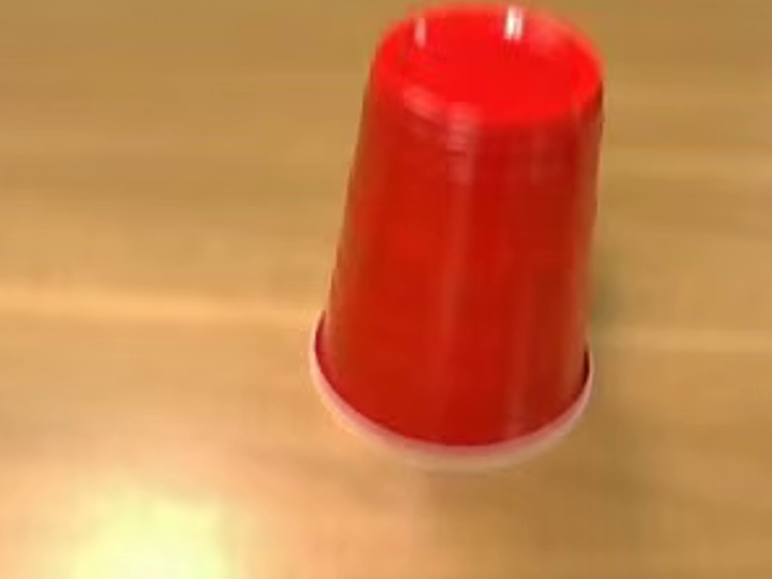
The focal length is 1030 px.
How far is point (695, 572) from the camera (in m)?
0.302
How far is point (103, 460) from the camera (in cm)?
31.6
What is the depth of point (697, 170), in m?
0.439
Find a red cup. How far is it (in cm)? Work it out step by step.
Location: (452, 329)
Edge pixels: (448, 453), (466, 5)
Size in pixels = √((466 - 448)² + (453 - 5)²) = 448 px
Real size ≈ 13.3 cm
Distance from the camera = focal length × real size / size in pixels = 1030 × 13.3 / 448 = 30.6 cm
